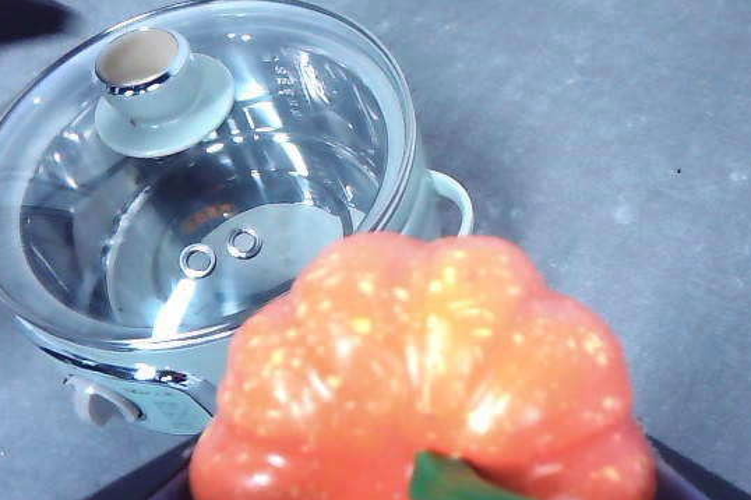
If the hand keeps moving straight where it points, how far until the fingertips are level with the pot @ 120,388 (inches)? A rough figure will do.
Approx. 6 in.
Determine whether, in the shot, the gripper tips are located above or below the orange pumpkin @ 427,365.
Below.
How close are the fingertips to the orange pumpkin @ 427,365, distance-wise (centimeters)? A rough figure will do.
Approx. 4 cm.
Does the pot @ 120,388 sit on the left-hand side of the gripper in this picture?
Yes.
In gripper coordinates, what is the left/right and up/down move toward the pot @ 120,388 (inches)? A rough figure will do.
Left by 6 in, then down by 3 in.
